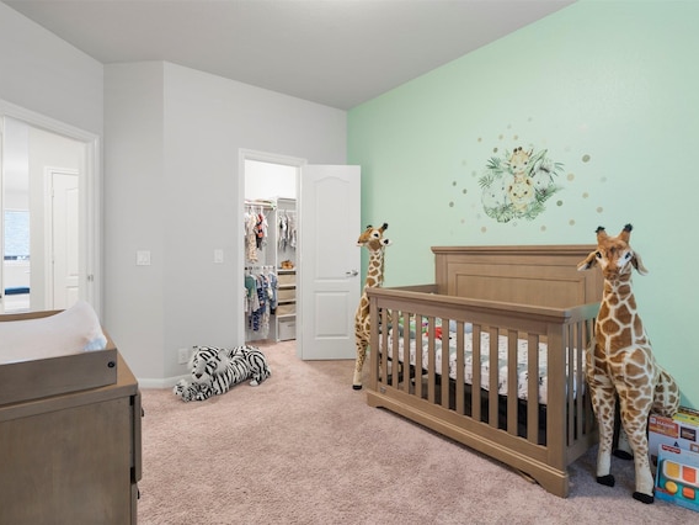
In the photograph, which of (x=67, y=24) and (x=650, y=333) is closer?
(x=650, y=333)

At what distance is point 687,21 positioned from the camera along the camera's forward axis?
6.35 ft

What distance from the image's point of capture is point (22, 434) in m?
0.78

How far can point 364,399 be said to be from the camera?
2.80m

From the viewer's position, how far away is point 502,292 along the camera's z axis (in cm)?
272

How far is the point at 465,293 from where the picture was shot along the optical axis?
2.97 meters

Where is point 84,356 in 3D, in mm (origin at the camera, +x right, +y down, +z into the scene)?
(-559, 199, 856)

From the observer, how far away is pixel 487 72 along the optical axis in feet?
9.38

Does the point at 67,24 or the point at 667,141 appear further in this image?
the point at 67,24

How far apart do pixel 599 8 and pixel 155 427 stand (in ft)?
11.7

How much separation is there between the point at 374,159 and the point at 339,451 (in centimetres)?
274

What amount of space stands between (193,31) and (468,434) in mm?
3030

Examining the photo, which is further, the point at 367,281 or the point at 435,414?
the point at 367,281

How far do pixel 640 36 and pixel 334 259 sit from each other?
9.11 ft

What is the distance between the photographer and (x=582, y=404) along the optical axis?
1.90m

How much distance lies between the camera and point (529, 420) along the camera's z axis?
5.94 ft

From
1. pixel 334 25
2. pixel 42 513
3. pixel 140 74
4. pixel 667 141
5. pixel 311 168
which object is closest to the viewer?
pixel 42 513

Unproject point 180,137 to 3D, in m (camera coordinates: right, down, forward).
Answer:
(-1.35, -1.00, 3.23)

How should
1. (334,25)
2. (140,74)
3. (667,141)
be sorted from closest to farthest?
(667,141), (334,25), (140,74)

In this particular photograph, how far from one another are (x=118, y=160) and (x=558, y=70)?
10.6ft

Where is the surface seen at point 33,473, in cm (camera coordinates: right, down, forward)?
(-61, 41, 79)

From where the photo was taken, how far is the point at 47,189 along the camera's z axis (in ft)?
13.8

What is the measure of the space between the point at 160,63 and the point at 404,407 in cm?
310
